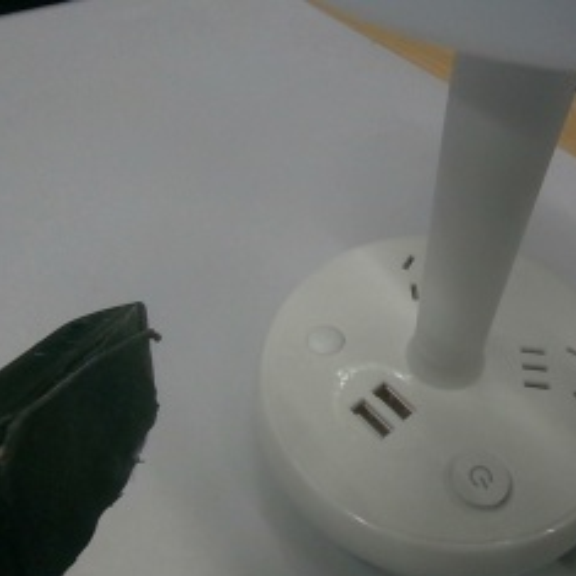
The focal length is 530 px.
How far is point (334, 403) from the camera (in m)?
0.15
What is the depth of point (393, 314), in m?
0.18
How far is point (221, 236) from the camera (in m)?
0.24
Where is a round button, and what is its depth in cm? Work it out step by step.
Location: (481, 481)
Edges: (452, 480), (511, 480)
Span in pixels = 511 − 452 = 59 px
Actual span ≈ 1.5 cm
Distance = focal length × actual span ÷ span in pixels = 530 × 1.5 ÷ 59 = 13.5 cm
